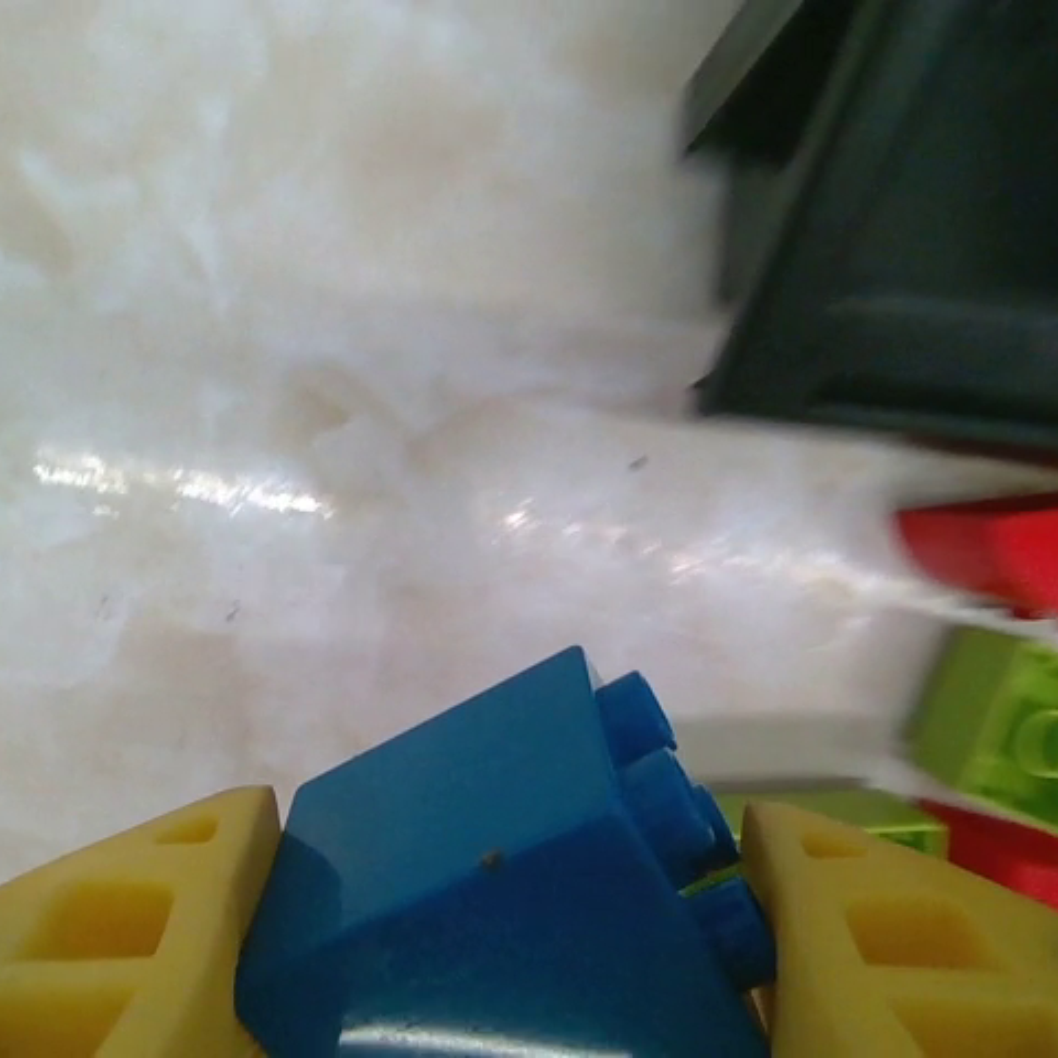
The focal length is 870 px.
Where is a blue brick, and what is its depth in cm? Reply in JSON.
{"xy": [470, 898], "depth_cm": 6.1}
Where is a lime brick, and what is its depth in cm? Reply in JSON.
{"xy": [1026, 728], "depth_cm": 16.2}
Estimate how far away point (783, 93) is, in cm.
12.8
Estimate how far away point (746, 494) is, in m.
0.173
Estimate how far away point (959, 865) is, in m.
0.163
